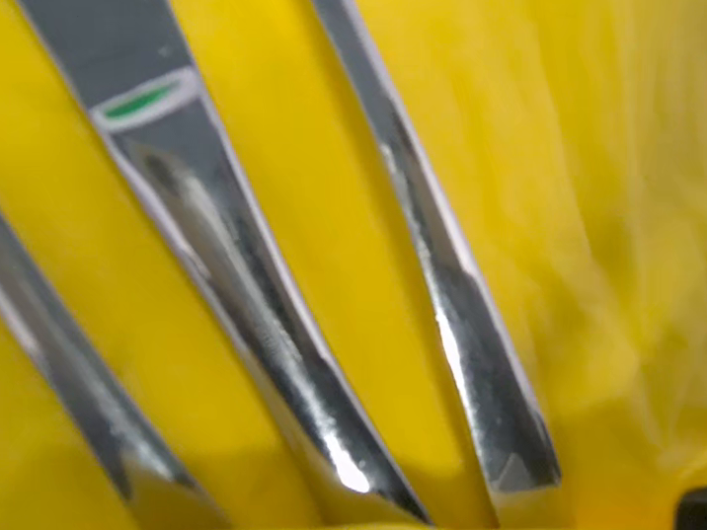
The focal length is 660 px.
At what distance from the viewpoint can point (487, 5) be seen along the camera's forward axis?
9.1 cm

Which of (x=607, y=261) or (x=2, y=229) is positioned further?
(x=607, y=261)

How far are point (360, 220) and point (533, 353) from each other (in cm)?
3.4

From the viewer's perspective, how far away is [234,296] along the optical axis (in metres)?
0.078

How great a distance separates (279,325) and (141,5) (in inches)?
1.33

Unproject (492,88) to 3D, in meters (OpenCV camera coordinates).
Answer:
(0.019, -0.022, 0.092)

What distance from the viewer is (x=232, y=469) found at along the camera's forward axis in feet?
0.262

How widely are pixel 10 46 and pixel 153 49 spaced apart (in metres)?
0.013

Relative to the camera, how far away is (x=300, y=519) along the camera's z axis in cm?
8.4

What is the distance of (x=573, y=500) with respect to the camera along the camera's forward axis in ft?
0.331

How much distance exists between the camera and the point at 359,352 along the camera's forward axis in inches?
3.37

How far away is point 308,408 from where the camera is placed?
8.2cm

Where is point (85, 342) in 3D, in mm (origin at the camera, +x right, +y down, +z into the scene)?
(-27, 8, 73)

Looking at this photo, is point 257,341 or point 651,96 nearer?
point 257,341

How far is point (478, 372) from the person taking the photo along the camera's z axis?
9.1cm

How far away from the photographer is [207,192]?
7.6cm

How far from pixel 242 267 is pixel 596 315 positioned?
0.056 metres

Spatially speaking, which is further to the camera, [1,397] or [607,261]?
[607,261]

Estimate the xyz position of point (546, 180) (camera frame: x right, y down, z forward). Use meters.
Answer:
(0.028, -0.011, 0.096)

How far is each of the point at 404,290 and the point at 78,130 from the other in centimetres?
4.0
